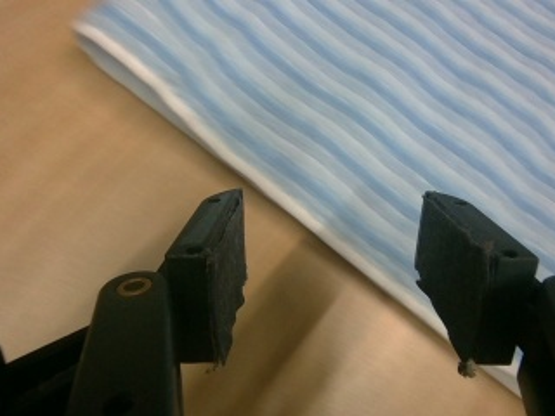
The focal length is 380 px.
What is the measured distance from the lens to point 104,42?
0.16 metres

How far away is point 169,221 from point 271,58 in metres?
0.08

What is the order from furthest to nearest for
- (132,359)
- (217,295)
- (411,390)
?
(411,390), (217,295), (132,359)

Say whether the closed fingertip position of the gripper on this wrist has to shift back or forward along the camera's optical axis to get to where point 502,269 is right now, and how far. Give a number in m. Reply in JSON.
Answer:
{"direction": "back", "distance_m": 0.043}

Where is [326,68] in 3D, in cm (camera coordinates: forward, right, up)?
(16.9, 2.3, 6.4)

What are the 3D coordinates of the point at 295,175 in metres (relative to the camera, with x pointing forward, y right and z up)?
(0.153, 0.008, 0.013)

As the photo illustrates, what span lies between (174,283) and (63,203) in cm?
9.3

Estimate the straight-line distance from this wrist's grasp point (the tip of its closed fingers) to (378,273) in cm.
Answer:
4.2

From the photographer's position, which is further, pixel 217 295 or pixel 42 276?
pixel 42 276

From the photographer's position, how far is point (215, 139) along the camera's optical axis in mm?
152

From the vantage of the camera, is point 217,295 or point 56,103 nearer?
point 217,295

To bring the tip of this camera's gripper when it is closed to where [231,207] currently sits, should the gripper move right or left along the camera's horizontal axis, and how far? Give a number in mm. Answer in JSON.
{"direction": "left", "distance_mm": 28}

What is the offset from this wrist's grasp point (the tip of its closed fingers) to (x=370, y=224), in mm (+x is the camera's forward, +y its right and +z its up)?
(38, 21, 0)

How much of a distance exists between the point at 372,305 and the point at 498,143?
0.10 metres

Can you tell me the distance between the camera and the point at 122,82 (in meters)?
0.16

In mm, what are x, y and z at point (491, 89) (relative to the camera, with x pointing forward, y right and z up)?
(175, 104, 58)

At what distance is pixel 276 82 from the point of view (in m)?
0.16

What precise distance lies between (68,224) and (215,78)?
0.08 m

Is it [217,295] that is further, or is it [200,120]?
[200,120]

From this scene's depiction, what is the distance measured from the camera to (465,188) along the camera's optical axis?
0.16 metres

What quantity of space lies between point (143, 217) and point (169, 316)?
0.09 m

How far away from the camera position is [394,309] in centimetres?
14.1

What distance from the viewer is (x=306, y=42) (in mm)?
172

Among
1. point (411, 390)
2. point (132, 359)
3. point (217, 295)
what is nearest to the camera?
point (132, 359)

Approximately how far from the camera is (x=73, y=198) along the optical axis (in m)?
0.14

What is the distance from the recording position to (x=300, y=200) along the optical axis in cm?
15.0

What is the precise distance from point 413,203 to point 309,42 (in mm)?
88
